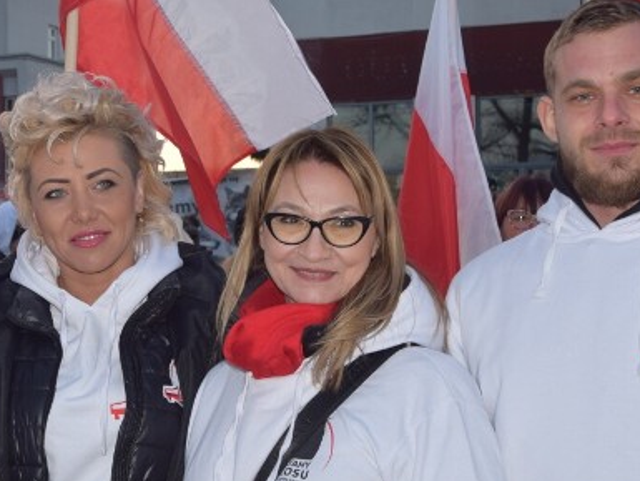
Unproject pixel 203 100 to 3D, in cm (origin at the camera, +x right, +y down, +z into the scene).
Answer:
(-47, -57, 566)

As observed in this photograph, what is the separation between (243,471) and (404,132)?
710 inches

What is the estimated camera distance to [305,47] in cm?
2063

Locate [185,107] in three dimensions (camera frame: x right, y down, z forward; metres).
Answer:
(-0.55, -0.54, 5.67)

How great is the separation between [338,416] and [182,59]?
302 centimetres

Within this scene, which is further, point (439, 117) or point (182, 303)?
point (439, 117)

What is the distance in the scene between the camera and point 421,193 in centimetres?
666

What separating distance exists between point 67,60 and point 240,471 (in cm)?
294

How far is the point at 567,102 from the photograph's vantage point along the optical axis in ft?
11.8

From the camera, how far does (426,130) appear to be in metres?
6.66

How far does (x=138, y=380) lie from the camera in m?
3.76

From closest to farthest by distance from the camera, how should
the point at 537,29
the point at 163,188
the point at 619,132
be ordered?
the point at 619,132
the point at 163,188
the point at 537,29

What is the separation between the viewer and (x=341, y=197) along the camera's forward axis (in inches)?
125

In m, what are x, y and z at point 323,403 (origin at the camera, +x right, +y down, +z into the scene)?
(0.01, 0.34, 2.96)

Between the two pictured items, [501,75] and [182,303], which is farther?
[501,75]

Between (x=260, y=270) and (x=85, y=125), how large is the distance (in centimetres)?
93

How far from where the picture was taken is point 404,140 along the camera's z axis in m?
20.7

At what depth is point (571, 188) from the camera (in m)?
3.57

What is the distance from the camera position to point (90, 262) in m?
3.95

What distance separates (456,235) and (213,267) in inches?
102

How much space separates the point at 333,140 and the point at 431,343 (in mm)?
523

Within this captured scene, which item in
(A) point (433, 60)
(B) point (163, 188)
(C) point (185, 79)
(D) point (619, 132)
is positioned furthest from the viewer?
(A) point (433, 60)
